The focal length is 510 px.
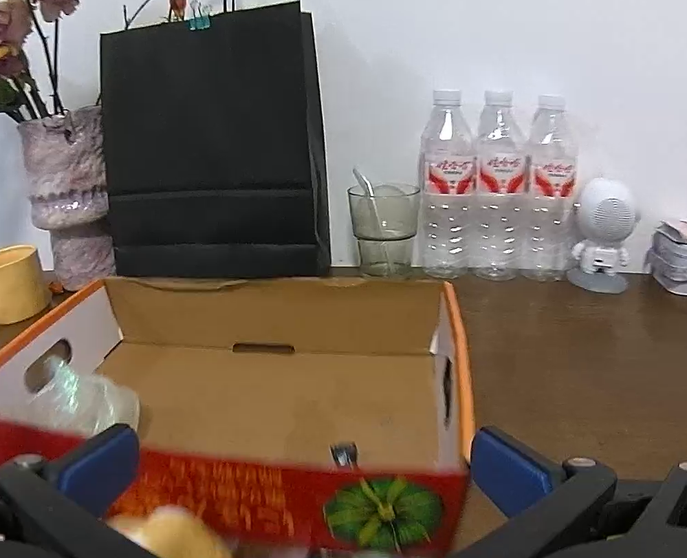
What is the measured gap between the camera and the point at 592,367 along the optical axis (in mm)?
421

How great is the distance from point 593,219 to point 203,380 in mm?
470

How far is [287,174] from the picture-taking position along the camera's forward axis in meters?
0.534

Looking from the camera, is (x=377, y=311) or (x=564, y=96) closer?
(x=377, y=311)

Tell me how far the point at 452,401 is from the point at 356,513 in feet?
0.338

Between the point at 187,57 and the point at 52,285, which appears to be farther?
the point at 52,285

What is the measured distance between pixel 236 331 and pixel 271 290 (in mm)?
57

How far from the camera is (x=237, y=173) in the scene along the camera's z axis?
1.783ft

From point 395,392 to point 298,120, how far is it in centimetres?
29.2

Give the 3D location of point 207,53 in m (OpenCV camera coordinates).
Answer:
(-0.145, -0.248, 0.506)

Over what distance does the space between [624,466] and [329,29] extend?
1.836 feet

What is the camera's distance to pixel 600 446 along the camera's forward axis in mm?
321

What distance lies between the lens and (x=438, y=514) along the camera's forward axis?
0.748 feet

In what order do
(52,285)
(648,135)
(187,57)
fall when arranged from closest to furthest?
(187,57)
(648,135)
(52,285)

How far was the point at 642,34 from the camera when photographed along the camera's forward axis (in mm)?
521

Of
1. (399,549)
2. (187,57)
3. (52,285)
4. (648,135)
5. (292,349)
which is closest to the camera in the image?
(399,549)

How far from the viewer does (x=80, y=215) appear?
58.3 cm

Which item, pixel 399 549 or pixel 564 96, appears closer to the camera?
pixel 399 549

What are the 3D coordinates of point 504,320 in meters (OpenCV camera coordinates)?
(0.169, 0.042, 0.517)

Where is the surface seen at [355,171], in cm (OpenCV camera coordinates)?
(1.6, -13.7, 64.6)

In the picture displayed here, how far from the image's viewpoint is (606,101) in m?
0.565

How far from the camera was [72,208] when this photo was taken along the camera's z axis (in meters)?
0.578

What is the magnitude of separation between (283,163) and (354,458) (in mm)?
326
